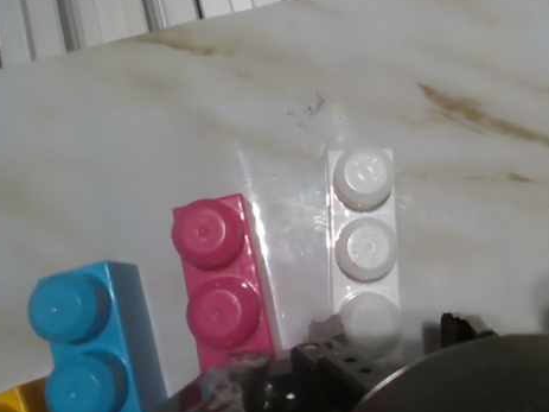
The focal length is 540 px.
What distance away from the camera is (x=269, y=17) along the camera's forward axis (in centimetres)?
28.3

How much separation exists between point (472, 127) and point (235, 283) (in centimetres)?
14.5

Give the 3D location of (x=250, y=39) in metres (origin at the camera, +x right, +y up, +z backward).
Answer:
(-0.012, 0.086, -0.282)

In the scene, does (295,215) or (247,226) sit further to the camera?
(295,215)

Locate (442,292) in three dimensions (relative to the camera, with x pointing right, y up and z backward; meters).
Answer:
(0.081, -0.042, -0.256)

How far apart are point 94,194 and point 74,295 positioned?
0.08m

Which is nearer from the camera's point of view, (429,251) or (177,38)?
(429,251)

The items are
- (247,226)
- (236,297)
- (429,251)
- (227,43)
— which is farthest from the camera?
(227,43)

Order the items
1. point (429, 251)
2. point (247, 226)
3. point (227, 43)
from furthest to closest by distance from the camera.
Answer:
point (227, 43), point (429, 251), point (247, 226)

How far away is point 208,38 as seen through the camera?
283mm

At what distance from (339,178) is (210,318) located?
8.0 cm

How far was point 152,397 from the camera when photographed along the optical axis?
0.773ft

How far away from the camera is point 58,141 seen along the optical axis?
28.0 cm

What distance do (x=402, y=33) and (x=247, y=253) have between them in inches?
5.64

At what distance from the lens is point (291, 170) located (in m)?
0.27

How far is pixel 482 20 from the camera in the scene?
0.902 feet

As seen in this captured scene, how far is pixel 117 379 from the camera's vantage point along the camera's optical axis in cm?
21.2

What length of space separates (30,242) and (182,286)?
79 mm

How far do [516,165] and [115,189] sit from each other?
20.0 centimetres

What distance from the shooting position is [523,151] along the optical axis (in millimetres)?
263

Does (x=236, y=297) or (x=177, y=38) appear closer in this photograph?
(x=236, y=297)

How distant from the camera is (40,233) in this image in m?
0.27

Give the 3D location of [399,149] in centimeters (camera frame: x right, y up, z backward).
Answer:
(6.3, 2.9, -26.8)
